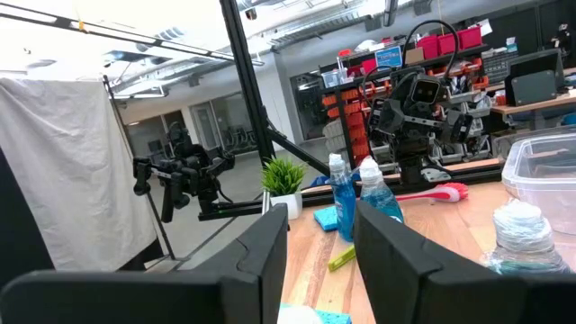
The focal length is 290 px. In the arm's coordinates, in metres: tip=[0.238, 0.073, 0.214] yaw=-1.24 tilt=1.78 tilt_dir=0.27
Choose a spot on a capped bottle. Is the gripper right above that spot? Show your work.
Capped bottle: pixel (379, 197)
Going straight down, the gripper lands: below the picture
Error right in the picture ≈ 0.096 m
Error up in the picture ≈ 0.301 m
Picture right, in the arm's axes = (cos(yaw), sin(yaw)) = (cos(-1.24), sin(-1.24)) = (0.325, -0.946)
Picture up, in the arm's axes = (-sin(yaw), cos(yaw)) = (0.946, 0.325)
Move = error right * picture right + error up * picture up = 0.096 * (0.325, -0.946) + 0.301 * (0.946, 0.325) = (0.316, 0.007) m
Target = tip + move = (0.238, 0.073) + (0.316, 0.007) = (0.554, 0.080) m
Length of the move = sqrt(0.316^2 + 0.007^2) = 0.316 m
Lined up (within 0.02 m)? 0.316 >= 0.02, so no
